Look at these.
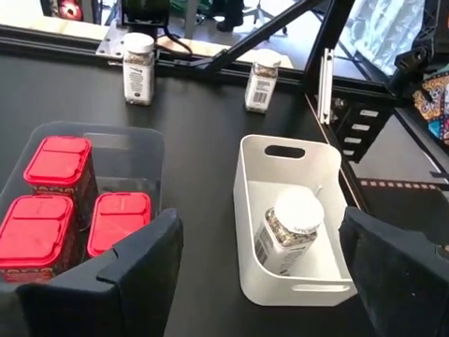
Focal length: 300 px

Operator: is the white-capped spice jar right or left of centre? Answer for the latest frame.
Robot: left
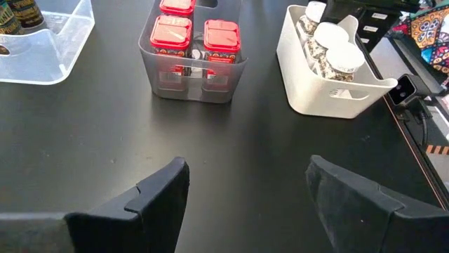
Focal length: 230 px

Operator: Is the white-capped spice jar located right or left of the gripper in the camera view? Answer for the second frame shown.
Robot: right
